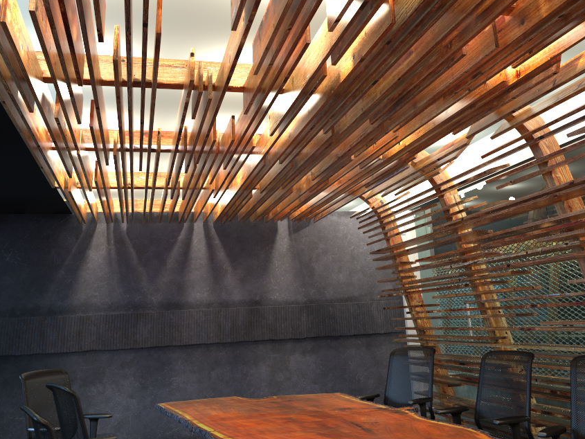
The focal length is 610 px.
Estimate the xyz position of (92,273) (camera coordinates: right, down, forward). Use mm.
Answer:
(-2679, 697, 8432)

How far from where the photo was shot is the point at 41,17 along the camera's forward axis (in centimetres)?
280

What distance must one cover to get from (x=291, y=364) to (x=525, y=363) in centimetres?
451

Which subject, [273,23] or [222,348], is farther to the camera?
[222,348]

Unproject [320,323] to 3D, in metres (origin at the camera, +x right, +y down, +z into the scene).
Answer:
(0.41, 1.46, 9.04)

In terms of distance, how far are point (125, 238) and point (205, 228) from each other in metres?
1.11

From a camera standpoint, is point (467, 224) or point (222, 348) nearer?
point (467, 224)

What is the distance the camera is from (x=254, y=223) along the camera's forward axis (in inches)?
357

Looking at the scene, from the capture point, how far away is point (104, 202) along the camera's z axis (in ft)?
24.1

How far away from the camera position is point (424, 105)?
419cm

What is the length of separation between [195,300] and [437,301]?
342cm

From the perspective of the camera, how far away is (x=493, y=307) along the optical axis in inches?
219

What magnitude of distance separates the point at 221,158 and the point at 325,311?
4306mm

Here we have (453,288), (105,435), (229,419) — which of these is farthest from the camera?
(105,435)

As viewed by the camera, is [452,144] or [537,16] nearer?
[537,16]

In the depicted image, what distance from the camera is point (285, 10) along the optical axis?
8.86 ft

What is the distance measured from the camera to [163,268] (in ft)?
28.4

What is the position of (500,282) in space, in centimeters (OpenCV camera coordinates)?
(186, 56, 554)

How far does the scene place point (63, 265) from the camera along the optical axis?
27.4 ft

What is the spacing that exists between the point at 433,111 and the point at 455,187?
4.64ft

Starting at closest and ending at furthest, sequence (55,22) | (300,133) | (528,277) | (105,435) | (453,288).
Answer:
(55,22) < (300,133) < (453,288) < (528,277) < (105,435)

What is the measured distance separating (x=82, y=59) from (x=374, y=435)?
295 centimetres

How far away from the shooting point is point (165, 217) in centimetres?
877
